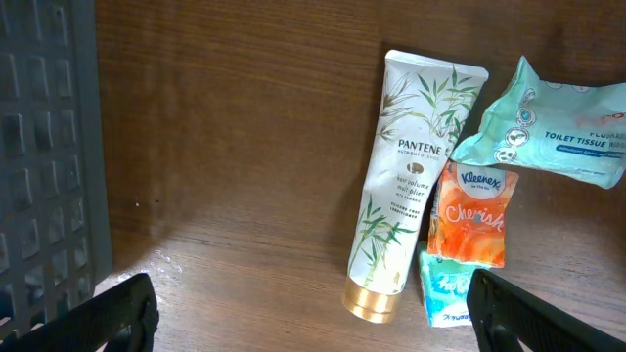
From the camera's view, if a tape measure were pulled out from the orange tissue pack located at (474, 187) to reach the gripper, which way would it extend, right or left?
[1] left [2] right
[1] left
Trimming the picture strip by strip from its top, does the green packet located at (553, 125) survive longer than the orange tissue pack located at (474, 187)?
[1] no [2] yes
[1] no
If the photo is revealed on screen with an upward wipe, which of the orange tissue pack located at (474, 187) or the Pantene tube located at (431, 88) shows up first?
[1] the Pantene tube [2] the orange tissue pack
[2] the orange tissue pack
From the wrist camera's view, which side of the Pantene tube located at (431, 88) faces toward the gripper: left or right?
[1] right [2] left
[2] left
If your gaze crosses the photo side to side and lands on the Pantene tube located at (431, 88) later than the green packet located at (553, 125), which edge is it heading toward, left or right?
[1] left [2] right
[1] left
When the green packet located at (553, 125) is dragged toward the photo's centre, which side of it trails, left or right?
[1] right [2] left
[1] right
